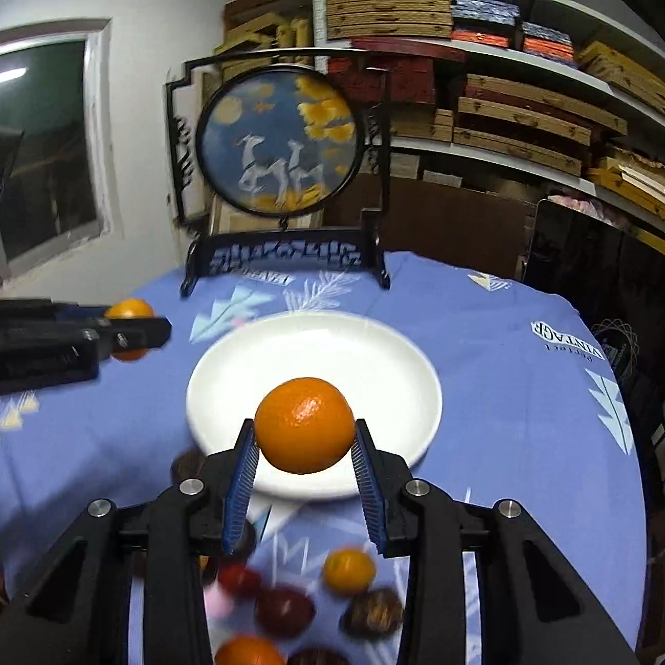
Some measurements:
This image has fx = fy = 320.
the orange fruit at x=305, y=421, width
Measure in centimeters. about 3 centimeters
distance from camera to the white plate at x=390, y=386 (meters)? about 0.34 meters
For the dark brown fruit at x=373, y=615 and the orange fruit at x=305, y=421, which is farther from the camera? the dark brown fruit
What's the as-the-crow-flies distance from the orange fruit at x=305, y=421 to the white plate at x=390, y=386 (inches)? about 10 inches
